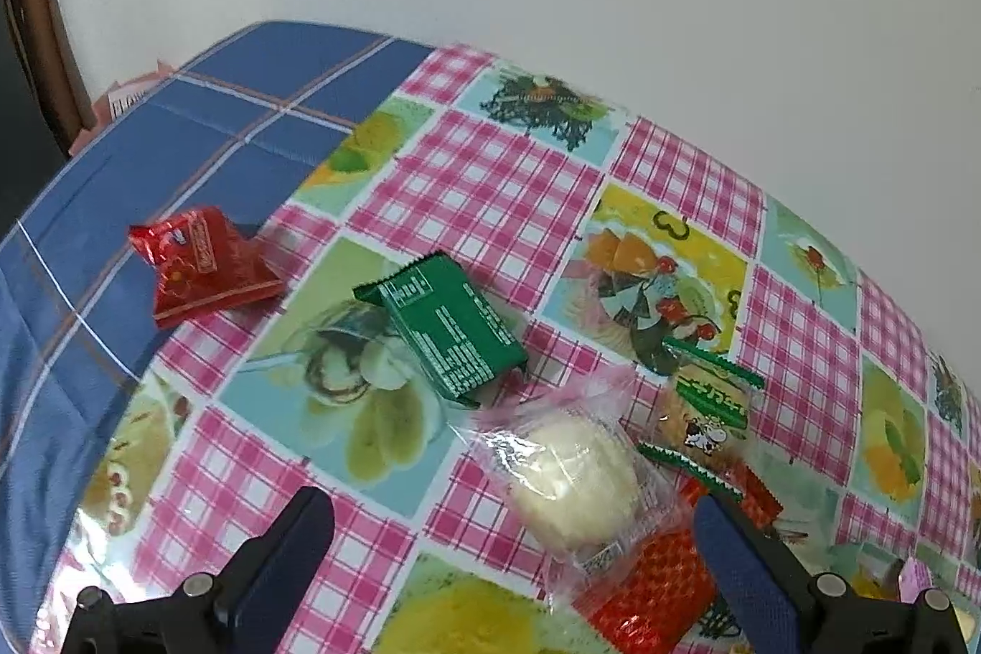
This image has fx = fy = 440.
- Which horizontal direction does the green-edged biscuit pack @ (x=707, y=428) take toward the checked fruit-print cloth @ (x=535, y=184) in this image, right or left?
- Left
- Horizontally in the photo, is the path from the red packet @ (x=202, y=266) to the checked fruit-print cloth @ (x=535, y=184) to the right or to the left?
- Right
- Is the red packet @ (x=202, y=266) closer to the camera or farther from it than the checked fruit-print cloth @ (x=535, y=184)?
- Closer
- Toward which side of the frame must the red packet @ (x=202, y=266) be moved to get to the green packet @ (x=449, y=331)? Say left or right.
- Right
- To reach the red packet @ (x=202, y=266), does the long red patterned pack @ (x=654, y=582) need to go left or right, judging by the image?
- Left
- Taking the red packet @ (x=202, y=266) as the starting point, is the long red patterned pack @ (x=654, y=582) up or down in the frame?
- Down
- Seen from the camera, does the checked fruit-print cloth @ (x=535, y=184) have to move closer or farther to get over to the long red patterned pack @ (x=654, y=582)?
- Closer
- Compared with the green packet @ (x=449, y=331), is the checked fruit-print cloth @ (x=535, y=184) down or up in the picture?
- Up
